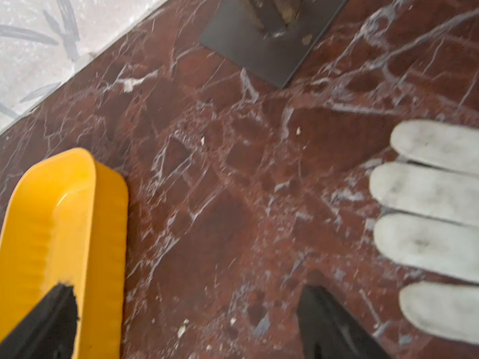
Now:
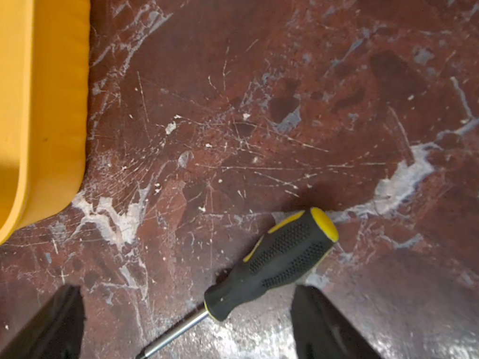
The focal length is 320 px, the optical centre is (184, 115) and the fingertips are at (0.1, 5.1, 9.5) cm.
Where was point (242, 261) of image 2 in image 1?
out of view
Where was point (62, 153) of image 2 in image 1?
[102, 357]
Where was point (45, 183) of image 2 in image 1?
out of view
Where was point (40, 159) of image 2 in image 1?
out of view
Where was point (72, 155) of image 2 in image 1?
[109, 358]
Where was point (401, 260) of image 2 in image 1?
out of view
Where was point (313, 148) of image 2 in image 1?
[281, 349]
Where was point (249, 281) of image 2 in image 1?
out of view
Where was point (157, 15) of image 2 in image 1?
[170, 239]
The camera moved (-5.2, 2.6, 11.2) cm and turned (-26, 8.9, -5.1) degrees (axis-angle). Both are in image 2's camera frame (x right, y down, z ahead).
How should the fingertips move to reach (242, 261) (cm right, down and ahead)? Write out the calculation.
Match in image 1: out of view, so can't triangulate
Depth: about 18.0 cm
Right of the camera: about 3.2 cm
Down from the camera: about 7.6 cm
Offset = (right, down, depth) - fingertips = (3.2, 7.6, 18.0) - (0.1, 5.1, 9.5) = (3.1, 2.5, 8.5) cm
Between the fingers? no
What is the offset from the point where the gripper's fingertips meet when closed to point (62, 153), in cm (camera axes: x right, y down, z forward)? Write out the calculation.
Match in image 1: (102, 357)
Lens distortion: small, but non-square pixels can throw off triangulation
Depth: about 21.2 cm
Right of the camera: about -8.1 cm
Down from the camera: about 2.3 cm
Offset = (right, down, depth) - fingertips = (-8.1, 2.3, 21.2) - (0.1, 5.1, 9.5) = (-8.2, -2.8, 11.7) cm
Between the fingers? no
